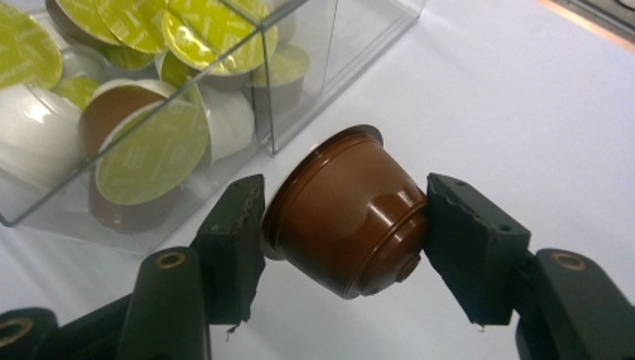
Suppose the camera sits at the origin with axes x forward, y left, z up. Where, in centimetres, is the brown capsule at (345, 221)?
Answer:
[8.4, -0.7, -1.1]
